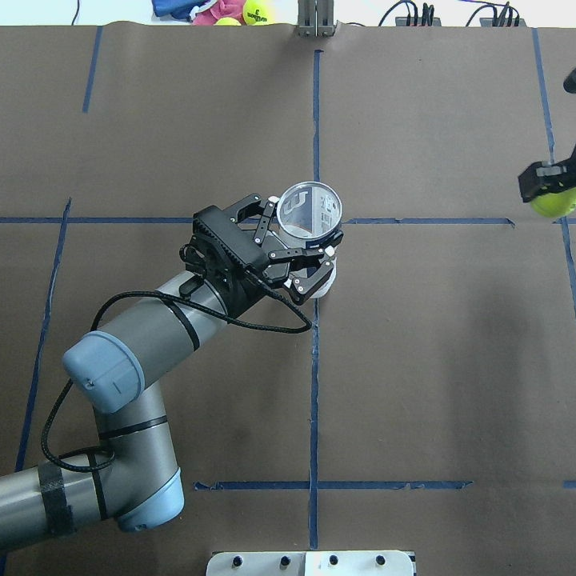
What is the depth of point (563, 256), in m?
0.88
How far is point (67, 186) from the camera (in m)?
0.91
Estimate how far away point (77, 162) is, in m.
0.93
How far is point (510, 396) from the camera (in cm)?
80.0
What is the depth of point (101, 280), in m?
0.86
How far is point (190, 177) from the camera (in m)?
0.93
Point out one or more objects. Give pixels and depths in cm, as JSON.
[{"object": "yellow tennis ball on desk", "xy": [254, 12], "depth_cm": 112.5}, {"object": "pink and blue cloth pile", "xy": [195, 12], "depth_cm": 115.6}, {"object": "aluminium frame post", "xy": [315, 18], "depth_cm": 99.1}]
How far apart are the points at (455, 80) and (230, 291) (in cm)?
65.7
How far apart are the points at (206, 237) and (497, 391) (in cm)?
48.8
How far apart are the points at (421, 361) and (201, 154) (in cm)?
49.7
